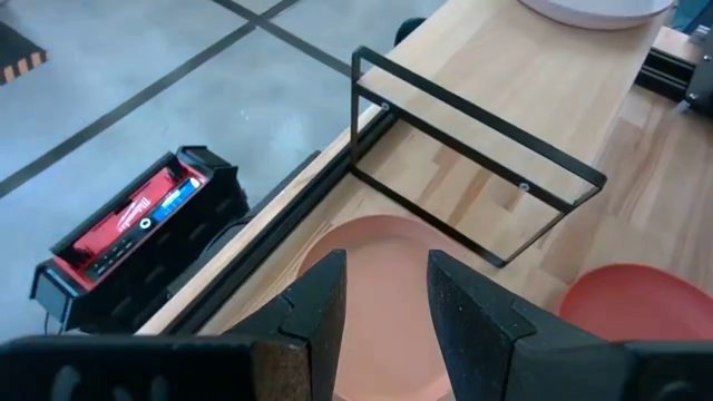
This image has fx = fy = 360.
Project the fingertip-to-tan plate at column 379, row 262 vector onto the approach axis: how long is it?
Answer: 24.5 cm
